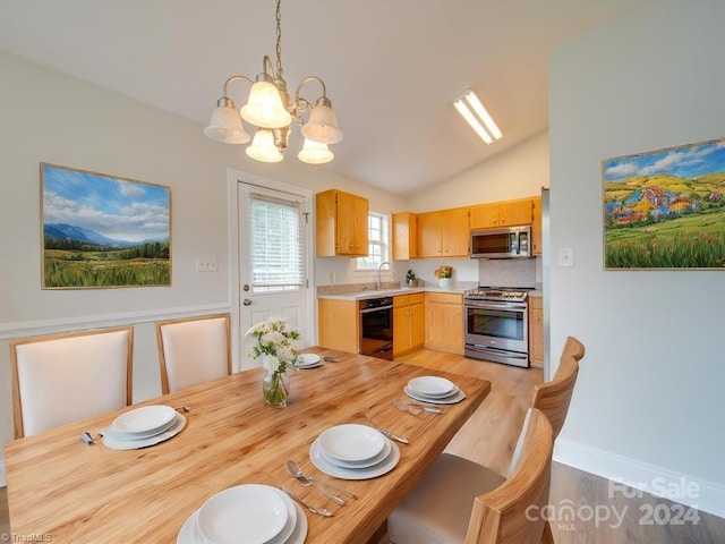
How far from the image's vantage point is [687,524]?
59.4 inches

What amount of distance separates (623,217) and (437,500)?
1950 mm

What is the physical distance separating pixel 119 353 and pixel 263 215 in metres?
1.96

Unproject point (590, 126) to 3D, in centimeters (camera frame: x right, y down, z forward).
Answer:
(151, -96, 195)

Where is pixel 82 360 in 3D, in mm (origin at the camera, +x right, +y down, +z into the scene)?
(-1222, 388, 1291)

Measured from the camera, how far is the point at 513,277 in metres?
4.28

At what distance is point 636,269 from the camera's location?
5.92ft

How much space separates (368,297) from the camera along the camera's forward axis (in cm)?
351

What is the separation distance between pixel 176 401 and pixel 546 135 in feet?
15.9

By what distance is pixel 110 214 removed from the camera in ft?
6.86

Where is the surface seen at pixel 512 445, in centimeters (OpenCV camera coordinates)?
(106, 123, 210)

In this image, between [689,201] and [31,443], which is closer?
[31,443]

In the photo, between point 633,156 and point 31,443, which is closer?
point 31,443

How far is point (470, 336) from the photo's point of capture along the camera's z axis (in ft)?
13.3

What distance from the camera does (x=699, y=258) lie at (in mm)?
1644

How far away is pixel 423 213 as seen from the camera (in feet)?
16.2

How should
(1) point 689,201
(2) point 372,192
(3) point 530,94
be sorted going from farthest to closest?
(2) point 372,192, (3) point 530,94, (1) point 689,201

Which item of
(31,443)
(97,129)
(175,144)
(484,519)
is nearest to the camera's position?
(484,519)

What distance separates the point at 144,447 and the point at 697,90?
10.1ft

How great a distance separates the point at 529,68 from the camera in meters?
2.53

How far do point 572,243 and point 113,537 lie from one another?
2.50m

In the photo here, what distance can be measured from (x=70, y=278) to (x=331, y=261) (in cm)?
247
